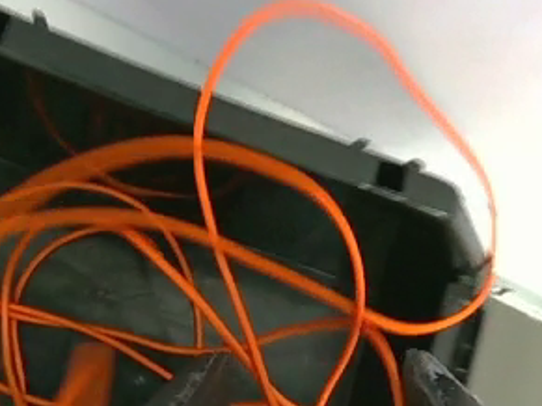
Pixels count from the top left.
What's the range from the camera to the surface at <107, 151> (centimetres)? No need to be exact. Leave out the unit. 19
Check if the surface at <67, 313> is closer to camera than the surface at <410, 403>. No.
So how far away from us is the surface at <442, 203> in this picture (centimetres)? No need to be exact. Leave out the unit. 17
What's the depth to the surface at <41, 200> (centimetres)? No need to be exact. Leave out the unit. 21
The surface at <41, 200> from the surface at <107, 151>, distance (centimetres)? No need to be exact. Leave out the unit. 4
